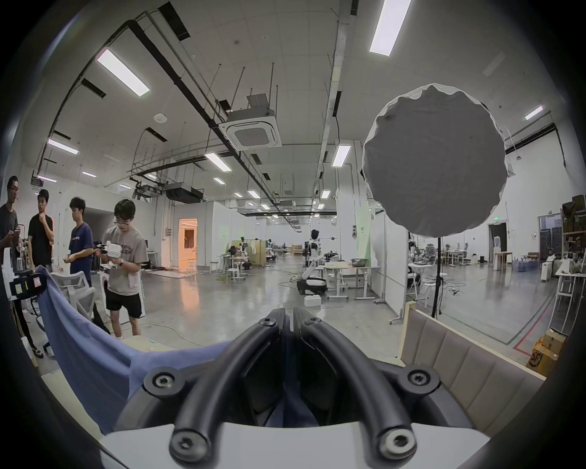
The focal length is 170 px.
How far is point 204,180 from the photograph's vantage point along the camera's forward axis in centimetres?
704.2

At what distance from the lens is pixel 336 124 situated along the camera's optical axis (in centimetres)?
486.9

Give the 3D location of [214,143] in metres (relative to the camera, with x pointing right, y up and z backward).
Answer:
(-2.705, 3.126, -5.012)

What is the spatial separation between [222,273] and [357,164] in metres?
6.423

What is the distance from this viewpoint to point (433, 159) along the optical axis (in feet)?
1.931

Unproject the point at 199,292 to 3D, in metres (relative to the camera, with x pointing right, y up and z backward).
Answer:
(-2.423, -1.470, -3.899)

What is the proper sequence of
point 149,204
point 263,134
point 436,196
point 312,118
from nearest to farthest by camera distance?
1. point 436,196
2. point 263,134
3. point 312,118
4. point 149,204

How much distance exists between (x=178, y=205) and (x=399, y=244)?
8.297 meters

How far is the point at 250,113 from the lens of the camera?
2520 mm

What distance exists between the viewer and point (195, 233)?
22.023ft

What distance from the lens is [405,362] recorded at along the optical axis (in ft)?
2.304

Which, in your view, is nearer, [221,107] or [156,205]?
[221,107]

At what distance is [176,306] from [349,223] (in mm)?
5425

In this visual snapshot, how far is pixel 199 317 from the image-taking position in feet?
8.072

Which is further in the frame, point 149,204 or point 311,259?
point 149,204

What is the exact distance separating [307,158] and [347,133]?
83.88 inches

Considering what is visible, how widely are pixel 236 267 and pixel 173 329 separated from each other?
13.780 ft

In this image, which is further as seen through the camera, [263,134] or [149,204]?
[149,204]

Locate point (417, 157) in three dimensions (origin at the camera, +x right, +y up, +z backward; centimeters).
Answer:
(58.5, 36.7, -63.1)

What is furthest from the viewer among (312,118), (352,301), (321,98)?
(312,118)

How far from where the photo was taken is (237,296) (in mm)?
3786

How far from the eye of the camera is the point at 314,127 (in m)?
5.158

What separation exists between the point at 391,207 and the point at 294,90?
4.630m
